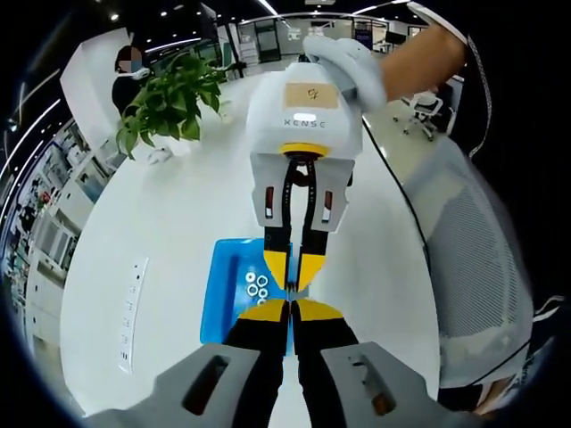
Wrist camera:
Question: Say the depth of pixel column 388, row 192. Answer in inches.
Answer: 14.4

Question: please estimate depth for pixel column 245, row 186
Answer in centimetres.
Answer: 42.5

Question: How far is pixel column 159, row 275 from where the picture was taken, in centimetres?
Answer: 30.8

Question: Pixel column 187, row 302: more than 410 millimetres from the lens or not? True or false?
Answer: False

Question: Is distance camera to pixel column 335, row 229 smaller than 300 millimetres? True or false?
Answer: True

